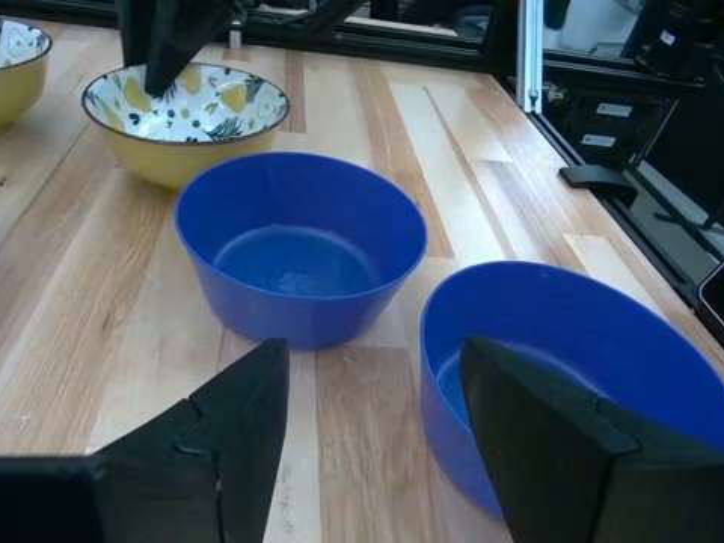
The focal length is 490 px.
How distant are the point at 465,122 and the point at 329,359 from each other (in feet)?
1.09

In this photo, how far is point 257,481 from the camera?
7.7 cm

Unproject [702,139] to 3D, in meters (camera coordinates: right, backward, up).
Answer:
(1.626, -2.418, 0.633)

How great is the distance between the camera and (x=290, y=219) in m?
0.29

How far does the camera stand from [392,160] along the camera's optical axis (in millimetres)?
400

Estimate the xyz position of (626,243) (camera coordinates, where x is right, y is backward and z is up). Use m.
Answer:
(0.188, -0.357, 0.020)

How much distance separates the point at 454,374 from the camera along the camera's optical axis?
0.24 meters

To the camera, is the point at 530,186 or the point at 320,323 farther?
the point at 530,186

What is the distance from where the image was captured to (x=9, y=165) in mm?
309

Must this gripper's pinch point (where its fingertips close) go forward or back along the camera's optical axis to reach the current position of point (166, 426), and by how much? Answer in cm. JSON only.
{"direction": "back", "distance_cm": 4.6}

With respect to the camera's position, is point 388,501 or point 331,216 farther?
point 331,216

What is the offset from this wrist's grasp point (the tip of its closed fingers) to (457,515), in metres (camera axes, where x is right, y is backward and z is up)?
(0.033, -0.079, -0.074)

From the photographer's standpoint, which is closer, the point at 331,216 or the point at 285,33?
the point at 331,216

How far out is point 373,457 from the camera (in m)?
0.20

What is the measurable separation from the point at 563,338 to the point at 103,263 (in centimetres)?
24.1

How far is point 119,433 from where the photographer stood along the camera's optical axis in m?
0.19

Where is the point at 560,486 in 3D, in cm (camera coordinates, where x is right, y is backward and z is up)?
(2.8, -7.0, -3.1)

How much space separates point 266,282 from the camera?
0.869ft

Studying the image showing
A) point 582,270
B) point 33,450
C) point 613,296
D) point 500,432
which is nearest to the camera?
point 500,432

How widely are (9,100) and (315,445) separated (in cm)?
30.0

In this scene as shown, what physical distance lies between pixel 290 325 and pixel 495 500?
0.10 meters

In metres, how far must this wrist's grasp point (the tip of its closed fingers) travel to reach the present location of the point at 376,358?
0.13

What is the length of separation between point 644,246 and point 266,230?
26.8cm

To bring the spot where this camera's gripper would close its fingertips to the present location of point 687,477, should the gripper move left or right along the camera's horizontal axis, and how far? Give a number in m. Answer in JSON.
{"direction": "right", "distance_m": 0.028}

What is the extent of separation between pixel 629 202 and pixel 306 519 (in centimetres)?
37.9

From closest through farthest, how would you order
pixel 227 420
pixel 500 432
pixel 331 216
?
pixel 227 420 → pixel 500 432 → pixel 331 216

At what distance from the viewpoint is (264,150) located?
30.0cm
